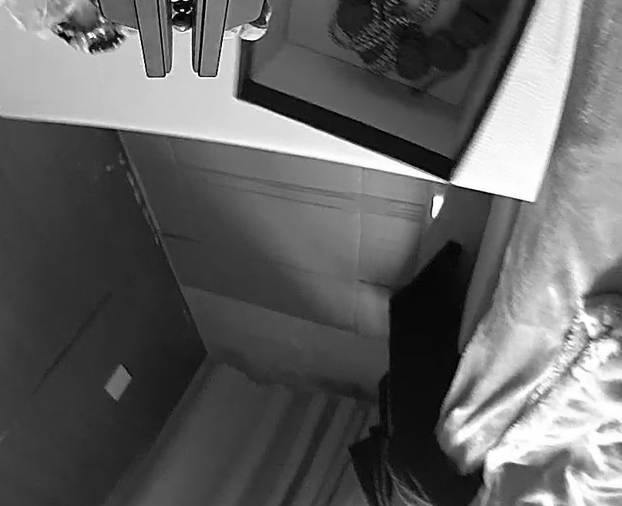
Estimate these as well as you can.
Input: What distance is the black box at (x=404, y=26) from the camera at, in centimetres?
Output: 19.6
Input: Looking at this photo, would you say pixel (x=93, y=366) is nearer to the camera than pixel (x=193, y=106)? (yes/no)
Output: No.
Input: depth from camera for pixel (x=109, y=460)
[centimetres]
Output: 128.5
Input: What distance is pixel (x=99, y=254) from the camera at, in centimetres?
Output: 104.6
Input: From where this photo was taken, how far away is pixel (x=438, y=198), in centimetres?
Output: 86.4
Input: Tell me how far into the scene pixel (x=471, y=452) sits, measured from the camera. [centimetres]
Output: 54.6
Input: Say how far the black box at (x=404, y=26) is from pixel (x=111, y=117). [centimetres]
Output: 22.8
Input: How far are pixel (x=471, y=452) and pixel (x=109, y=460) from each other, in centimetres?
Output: 116.2
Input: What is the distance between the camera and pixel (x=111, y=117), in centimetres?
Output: 31.8
